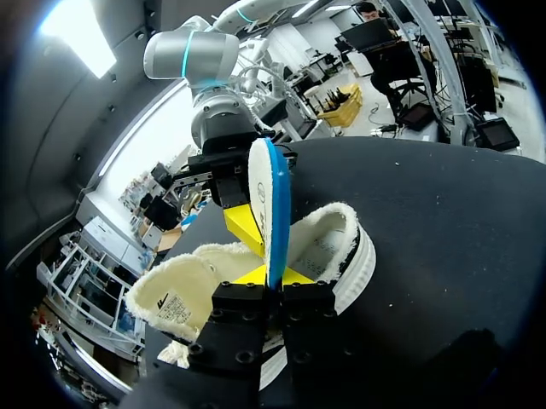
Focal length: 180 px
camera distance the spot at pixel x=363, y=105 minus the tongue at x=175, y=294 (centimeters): 191.6
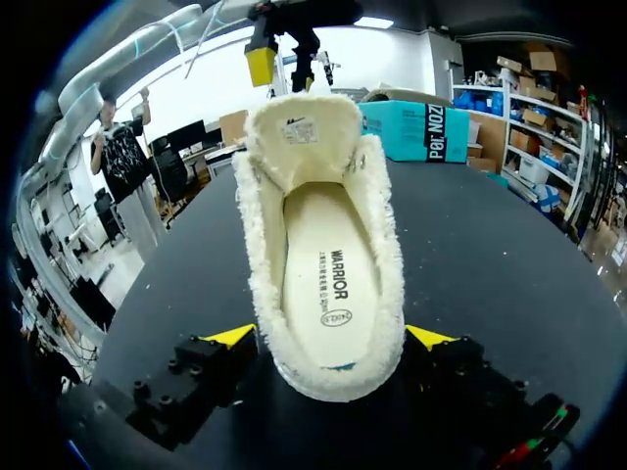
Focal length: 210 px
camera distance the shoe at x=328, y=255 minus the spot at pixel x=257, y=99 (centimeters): -215.8
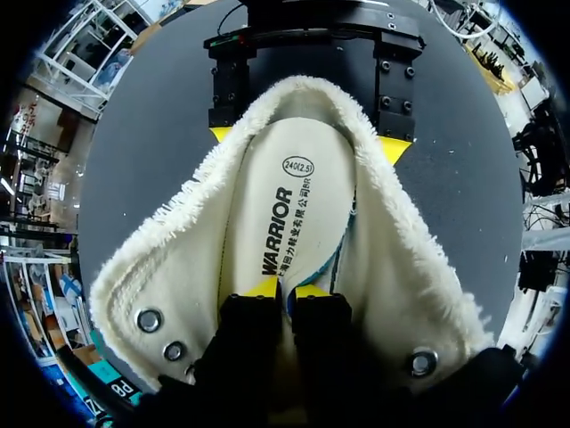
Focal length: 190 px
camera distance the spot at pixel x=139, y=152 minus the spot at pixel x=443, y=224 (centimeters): 5.1
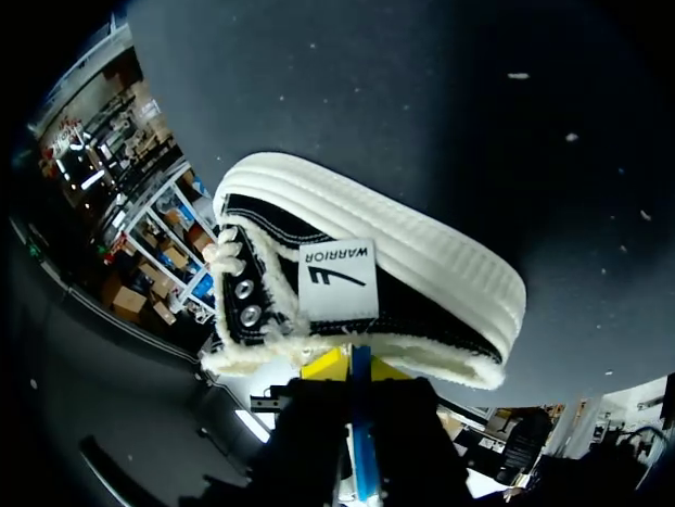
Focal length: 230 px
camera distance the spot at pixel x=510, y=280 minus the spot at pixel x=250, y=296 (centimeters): -2.8
